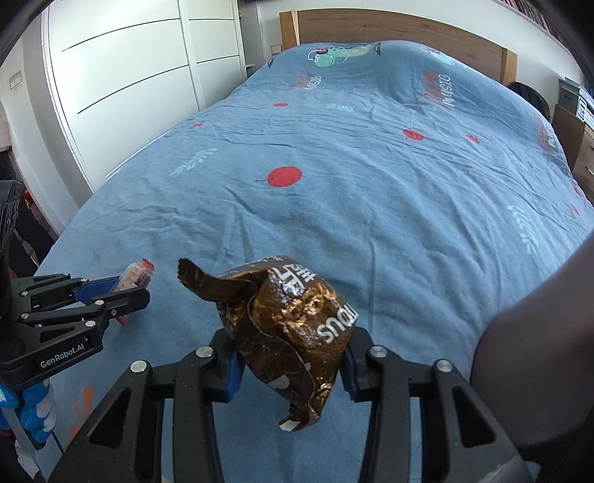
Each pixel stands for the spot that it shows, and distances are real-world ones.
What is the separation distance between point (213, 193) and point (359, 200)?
0.17 m

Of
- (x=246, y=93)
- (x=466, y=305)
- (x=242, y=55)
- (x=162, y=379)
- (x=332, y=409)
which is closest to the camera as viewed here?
(x=162, y=379)

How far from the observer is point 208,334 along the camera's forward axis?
15.8 cm

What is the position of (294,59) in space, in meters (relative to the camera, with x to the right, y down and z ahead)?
(0.023, -0.923, 0.830)

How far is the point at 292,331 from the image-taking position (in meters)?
0.08

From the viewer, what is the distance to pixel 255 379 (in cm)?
13.4

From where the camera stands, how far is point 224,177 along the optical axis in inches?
11.60

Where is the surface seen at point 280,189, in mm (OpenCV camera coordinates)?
(-11, -68, 256)

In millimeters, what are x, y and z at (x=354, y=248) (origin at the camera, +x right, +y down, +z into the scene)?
(56, -1, 194)

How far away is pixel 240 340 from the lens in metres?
0.08

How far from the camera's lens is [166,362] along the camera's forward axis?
143 mm

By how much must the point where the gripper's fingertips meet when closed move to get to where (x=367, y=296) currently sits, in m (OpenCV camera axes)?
(0.058, 0.000, 0.037)

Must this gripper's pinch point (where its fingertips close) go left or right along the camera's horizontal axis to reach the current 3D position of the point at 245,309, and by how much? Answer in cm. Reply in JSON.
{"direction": "left", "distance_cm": 1.8}

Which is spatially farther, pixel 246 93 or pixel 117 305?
pixel 246 93

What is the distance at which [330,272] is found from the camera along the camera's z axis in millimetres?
184

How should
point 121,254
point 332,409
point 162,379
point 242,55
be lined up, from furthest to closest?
point 242,55
point 121,254
point 332,409
point 162,379

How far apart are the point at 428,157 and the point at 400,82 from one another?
572 millimetres

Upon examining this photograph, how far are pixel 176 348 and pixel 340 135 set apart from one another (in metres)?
0.38

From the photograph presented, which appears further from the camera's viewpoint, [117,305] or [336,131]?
[336,131]

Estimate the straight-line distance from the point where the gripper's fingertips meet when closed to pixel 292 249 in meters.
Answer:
0.08

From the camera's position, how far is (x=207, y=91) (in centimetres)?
100.4

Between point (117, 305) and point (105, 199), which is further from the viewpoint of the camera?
point (105, 199)

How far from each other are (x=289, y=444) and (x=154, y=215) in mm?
289

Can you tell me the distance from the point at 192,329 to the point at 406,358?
0.16 meters

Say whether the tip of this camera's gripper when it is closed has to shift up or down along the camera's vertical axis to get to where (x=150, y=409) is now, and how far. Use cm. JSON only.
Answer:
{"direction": "down", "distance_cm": 1.6}

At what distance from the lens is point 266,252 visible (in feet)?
0.67

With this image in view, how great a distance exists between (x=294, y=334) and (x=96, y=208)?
478 mm
